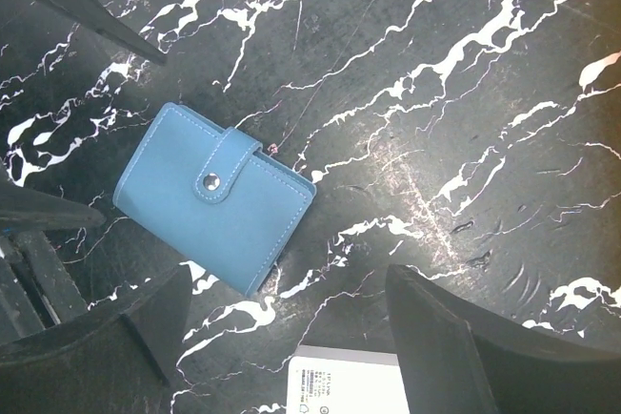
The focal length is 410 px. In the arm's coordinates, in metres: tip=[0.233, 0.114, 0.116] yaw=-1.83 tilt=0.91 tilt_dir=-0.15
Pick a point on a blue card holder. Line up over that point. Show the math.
Blue card holder: at (207, 192)
Where the gripper would land: (312, 255)
Gap right in the picture ≈ -0.057 m
Gap up in the picture ≈ 0.037 m
Picture right, in the arm's axes = (cos(yaw), sin(yaw)) = (cos(-1.83), sin(-1.83)) = (-0.256, -0.967)
Picture up, in the arm's axes = (-sin(yaw), cos(yaw)) = (0.967, -0.256)
Move = gap right * picture right + gap up * picture up = -0.057 * (-0.256, -0.967) + 0.037 * (0.967, -0.256) = (0.050, 0.046) m
New position = tip + move = (0.233, 0.114) + (0.050, 0.046) = (0.283, 0.160) m
Length of the move = sqrt(0.050^2 + 0.046^2) = 0.068 m
Lined up to begin with (within 0.02 m)? 0.068 >= 0.02, so no
